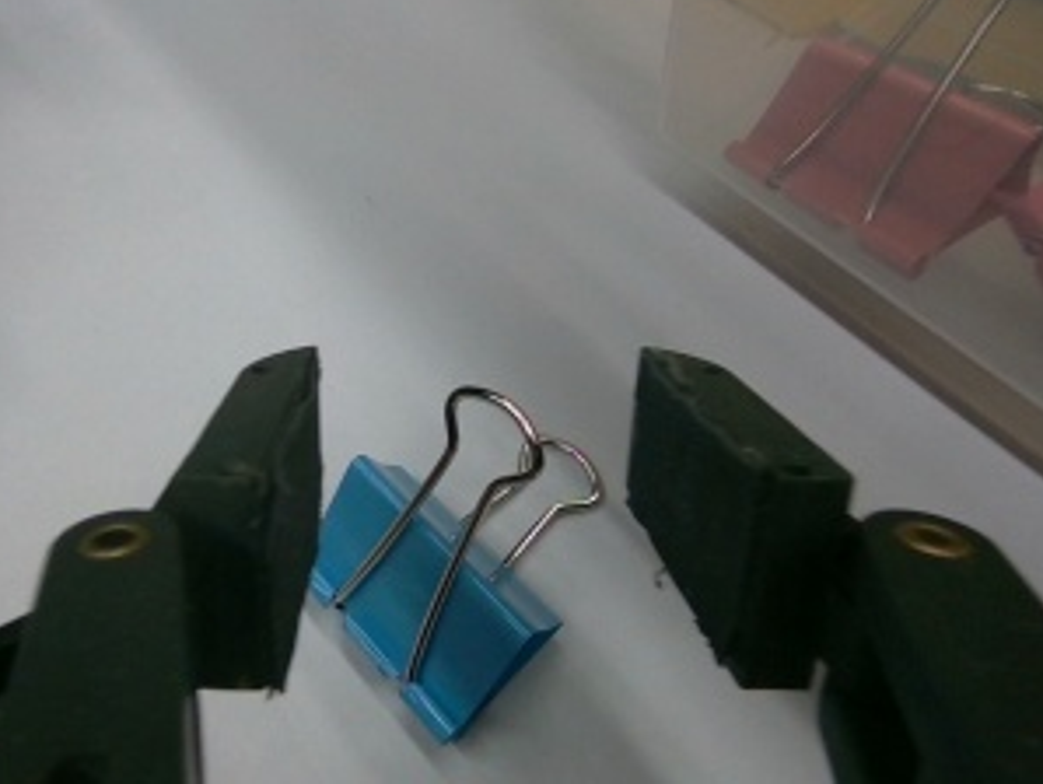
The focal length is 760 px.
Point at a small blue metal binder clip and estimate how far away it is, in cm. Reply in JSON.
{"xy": [449, 624], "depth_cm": 12.0}
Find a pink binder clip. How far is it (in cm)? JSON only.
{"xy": [894, 152], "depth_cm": 11.6}
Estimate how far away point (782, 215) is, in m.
0.14
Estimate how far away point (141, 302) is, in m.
0.18
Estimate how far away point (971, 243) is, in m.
0.11
